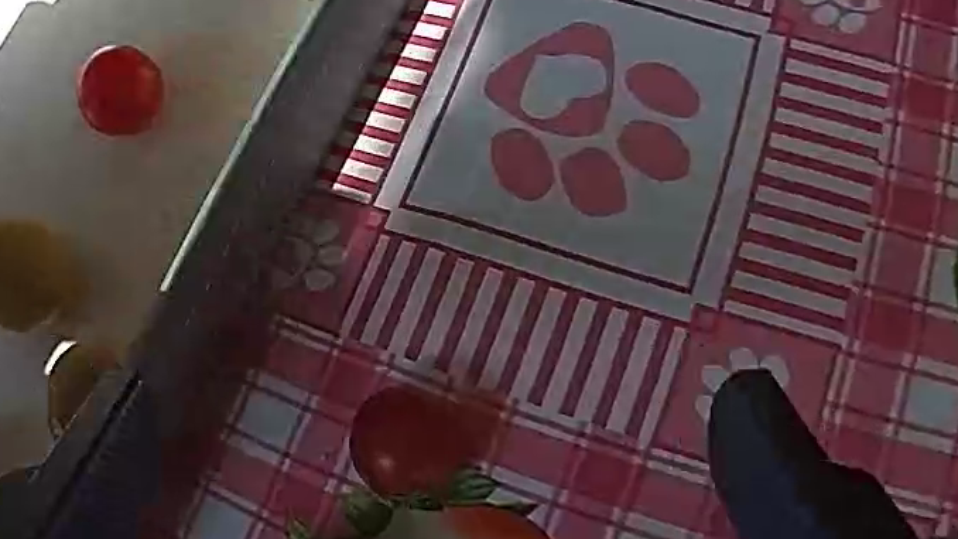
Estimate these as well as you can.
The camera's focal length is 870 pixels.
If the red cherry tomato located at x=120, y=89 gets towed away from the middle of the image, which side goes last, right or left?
right
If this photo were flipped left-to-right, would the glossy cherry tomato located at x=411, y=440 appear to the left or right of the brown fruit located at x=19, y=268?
left
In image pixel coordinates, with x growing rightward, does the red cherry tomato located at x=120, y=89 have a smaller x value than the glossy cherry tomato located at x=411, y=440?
yes
